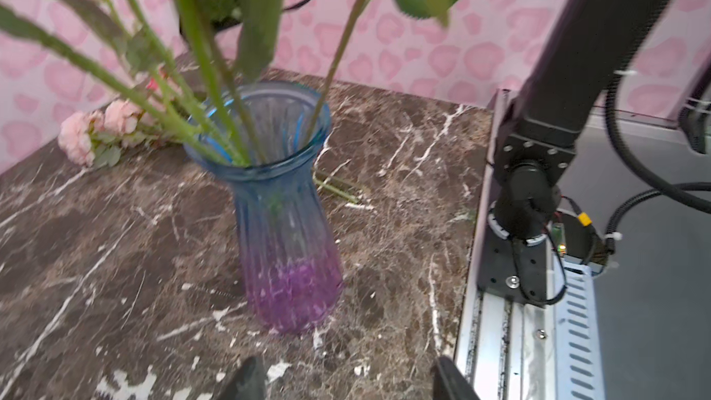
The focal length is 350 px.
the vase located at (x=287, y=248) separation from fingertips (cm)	19.6
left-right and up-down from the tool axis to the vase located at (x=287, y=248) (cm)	4.9 left / 9.0 down
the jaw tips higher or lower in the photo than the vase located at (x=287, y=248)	lower
